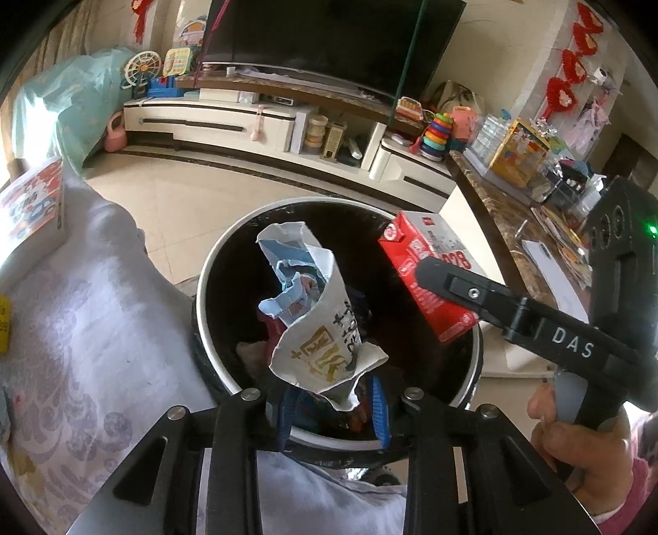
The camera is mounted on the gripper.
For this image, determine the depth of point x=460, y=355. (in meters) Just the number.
0.166
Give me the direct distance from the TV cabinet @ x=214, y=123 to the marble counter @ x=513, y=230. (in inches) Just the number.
49.9
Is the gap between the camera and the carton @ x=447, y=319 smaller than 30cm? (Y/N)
Y.
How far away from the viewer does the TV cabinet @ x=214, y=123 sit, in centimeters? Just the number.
94.3
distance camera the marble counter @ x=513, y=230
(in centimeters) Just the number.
47.6
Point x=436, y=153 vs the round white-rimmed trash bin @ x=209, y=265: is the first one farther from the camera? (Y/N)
Y.
